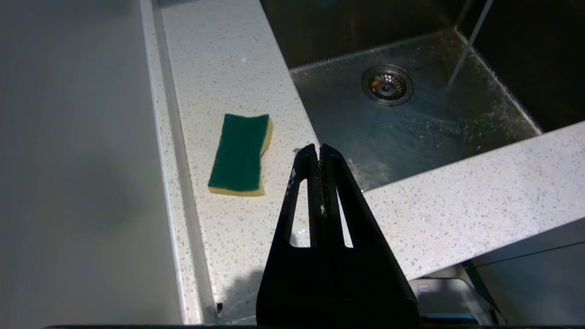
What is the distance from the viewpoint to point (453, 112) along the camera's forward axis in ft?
2.052

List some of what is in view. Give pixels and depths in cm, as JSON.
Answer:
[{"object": "green-and-yellow sponge", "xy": [241, 158], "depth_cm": 36.6}]

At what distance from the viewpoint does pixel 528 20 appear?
1.839ft

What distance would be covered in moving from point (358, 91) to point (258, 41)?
11.11 inches

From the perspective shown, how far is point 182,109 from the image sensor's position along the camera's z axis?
0.415 m

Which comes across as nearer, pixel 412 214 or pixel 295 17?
pixel 412 214

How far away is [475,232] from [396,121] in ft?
1.200

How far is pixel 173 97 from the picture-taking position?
16.43 inches

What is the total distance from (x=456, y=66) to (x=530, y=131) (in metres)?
0.213

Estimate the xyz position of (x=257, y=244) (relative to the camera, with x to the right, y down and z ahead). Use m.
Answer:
(-0.036, 0.078, 0.310)

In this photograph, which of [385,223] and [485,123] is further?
[485,123]

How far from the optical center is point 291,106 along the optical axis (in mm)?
409

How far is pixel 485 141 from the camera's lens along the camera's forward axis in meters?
0.590

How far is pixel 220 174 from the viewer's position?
0.355 metres

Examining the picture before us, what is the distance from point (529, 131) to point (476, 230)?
0.431 m

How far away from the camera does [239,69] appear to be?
44.7 centimetres

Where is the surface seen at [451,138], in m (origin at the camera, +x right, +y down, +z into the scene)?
(0.326, -0.065, 0.599)
